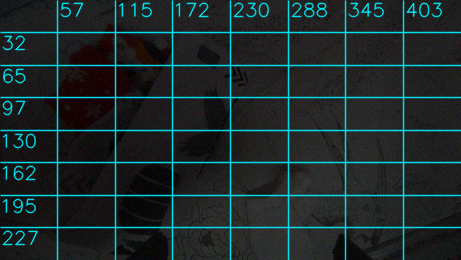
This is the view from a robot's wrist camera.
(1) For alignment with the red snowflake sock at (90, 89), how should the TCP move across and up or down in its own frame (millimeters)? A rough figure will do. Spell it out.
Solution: left one hundred fifty-five millimetres, then up fifty-one millimetres
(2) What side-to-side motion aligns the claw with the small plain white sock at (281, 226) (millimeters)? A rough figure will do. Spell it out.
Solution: right thirty-two millimetres
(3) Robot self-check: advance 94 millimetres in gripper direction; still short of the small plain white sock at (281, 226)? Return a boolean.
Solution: false
